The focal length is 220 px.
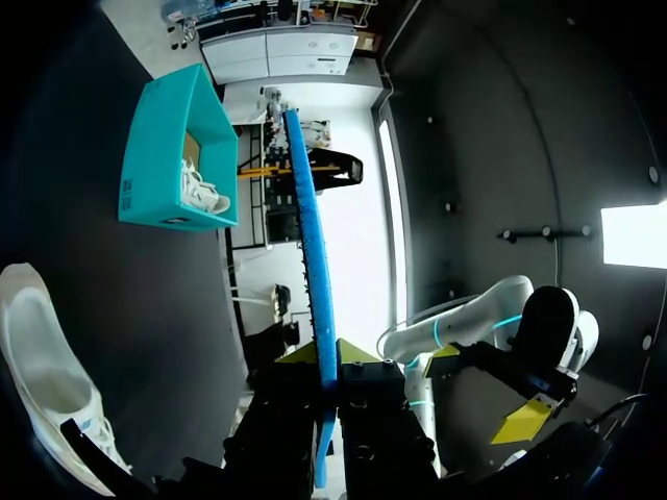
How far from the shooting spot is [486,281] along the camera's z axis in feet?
7.540

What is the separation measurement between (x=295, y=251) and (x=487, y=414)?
3.800 metres

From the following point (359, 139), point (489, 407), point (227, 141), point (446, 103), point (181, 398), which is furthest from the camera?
point (359, 139)

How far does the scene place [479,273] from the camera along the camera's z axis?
2418 mm

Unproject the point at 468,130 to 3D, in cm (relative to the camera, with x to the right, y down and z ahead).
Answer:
(179.5, -164.1, 213.7)

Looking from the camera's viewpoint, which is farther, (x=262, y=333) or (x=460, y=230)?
(x=460, y=230)

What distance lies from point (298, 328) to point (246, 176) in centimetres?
179.0

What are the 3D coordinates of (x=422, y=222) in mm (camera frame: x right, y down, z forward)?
(1376, -503, 3118)

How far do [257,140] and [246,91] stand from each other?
0.864 metres

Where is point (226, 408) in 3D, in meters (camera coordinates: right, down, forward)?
(-0.352, 0.513, 0.543)

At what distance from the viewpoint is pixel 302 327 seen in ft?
10.084

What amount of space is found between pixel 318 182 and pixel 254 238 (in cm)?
130.9

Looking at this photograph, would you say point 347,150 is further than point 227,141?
Yes

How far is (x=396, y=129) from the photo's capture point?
2928 mm

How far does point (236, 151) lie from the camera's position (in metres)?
0.596

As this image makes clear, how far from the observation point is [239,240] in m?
3.004

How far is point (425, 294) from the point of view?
318.0 centimetres

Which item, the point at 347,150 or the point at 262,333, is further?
the point at 347,150

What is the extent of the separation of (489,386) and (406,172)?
11.061ft

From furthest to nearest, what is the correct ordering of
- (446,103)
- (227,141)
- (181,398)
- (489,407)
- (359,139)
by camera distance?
(359,139) > (446,103) > (489,407) > (227,141) > (181,398)

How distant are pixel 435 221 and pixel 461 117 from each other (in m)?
1.669

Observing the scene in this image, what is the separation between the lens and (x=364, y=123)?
326.4cm

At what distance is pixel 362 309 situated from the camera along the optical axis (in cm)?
334.9
